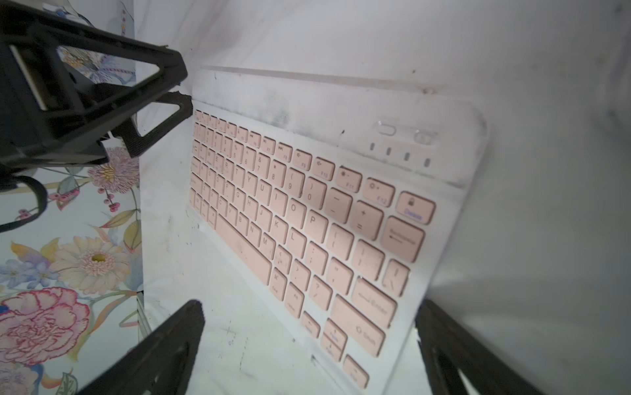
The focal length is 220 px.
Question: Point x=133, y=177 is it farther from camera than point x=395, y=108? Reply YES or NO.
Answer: YES

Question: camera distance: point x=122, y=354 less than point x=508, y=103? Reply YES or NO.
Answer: NO

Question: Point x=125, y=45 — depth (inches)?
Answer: about 4.9 in

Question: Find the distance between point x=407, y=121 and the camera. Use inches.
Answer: about 3.8 in

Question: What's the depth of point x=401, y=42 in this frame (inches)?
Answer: about 3.8 in

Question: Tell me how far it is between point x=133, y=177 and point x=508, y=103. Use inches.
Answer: about 23.7 in

